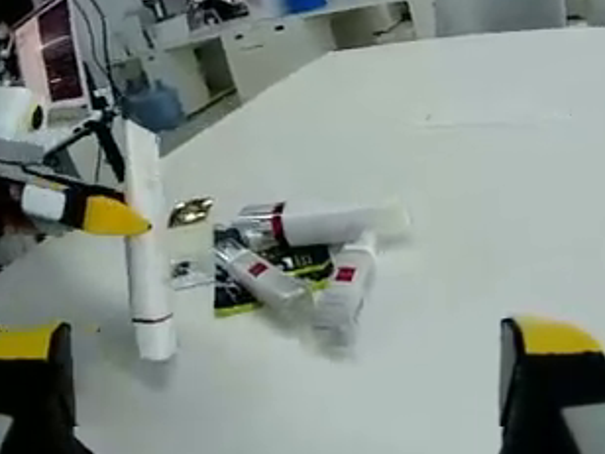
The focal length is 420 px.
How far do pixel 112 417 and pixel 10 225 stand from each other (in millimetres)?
177

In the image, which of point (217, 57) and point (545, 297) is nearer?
point (545, 297)

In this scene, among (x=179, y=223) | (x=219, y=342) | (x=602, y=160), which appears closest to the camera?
(x=219, y=342)

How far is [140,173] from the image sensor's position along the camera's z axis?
0.973ft

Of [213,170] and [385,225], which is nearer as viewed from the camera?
[385,225]

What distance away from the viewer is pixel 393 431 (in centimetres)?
23.2

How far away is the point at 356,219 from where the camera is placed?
38.1cm

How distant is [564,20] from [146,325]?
3.864ft

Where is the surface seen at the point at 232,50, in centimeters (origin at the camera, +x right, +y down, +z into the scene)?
(-53.1, -132.9, 289.6)

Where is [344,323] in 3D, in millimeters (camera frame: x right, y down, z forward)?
(30, 70, 291)

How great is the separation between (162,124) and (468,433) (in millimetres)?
3761

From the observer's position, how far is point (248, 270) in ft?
1.175

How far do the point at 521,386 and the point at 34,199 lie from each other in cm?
30.6

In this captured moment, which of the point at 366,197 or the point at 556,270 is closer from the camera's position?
the point at 556,270

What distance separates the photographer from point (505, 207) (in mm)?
373

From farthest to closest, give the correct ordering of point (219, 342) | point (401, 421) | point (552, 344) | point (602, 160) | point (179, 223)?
1. point (179, 223)
2. point (602, 160)
3. point (219, 342)
4. point (401, 421)
5. point (552, 344)

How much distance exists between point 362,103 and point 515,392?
0.697 metres

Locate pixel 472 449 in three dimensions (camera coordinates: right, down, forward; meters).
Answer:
(0.098, 0.135, 0.204)

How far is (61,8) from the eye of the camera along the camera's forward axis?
1.887 ft

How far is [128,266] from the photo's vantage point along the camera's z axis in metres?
0.297

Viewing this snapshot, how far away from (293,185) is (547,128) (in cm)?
34.8

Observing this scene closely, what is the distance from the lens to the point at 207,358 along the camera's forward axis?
12.78 inches

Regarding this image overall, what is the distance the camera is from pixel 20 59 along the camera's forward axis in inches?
29.18
